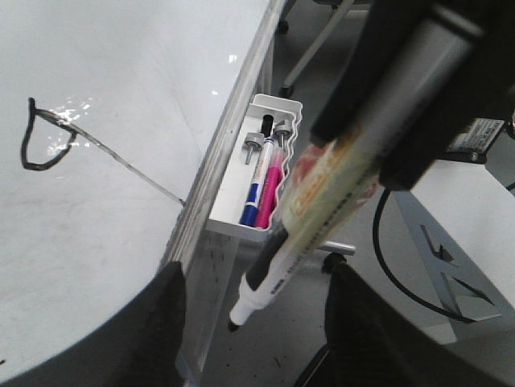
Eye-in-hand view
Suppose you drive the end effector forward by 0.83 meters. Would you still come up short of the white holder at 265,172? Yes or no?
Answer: no
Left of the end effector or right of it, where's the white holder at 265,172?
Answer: right
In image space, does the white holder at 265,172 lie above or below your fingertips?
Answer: above
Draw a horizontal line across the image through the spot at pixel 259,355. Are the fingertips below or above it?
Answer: above
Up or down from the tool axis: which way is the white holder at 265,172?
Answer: down
